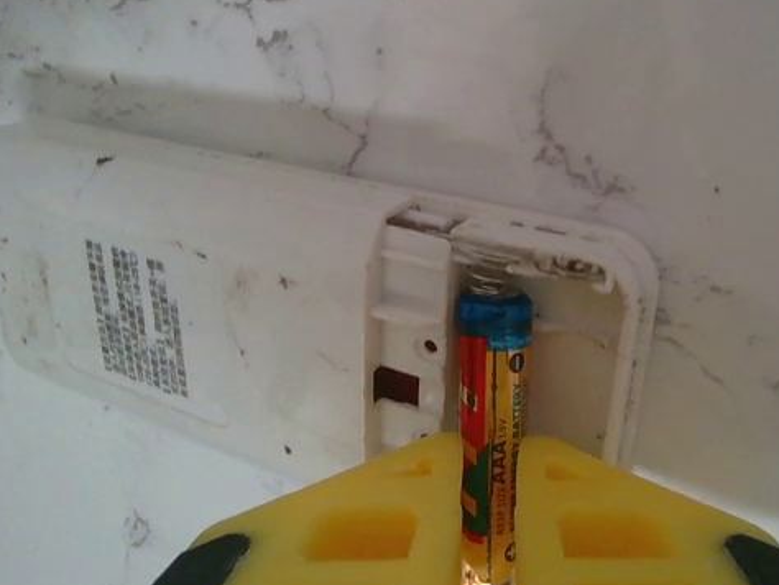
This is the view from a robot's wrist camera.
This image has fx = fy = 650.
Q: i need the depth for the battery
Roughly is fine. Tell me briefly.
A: Depth: 84 millimetres.
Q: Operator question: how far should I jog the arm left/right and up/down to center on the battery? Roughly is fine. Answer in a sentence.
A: Move 1 millimetre to the right and 26 millimetres up to align with the battery.
